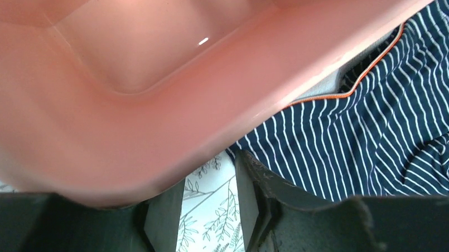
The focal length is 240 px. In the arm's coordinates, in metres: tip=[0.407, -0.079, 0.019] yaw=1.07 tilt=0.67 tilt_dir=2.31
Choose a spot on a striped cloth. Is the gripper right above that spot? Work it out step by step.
Striped cloth: pixel (359, 143)
Spot straight below the gripper: (207, 151)
Offset right in the image ≈ 0.116 m
Offset up in the image ≈ -0.002 m
Image right, in the arm's axes = (cos(yaw), sin(yaw)) = (cos(1.07), sin(1.07)) = (0.480, 0.877)
Image up, in the arm's axes = (-sin(yaw), cos(yaw)) = (-0.877, 0.480)
Move = offset right × image right + offset up × image up = 0.116 × (0.480, 0.877) + (-0.002) × (-0.877, 0.480) = (0.057, 0.101) m
New position = tip + move = (0.407, -0.079) + (0.057, 0.101) = (0.464, 0.022) m
Length of the move = √(0.057² + 0.101²) = 0.116 m
Lined up (within 0.02 m)? 0.116 ≥ 0.02, so no
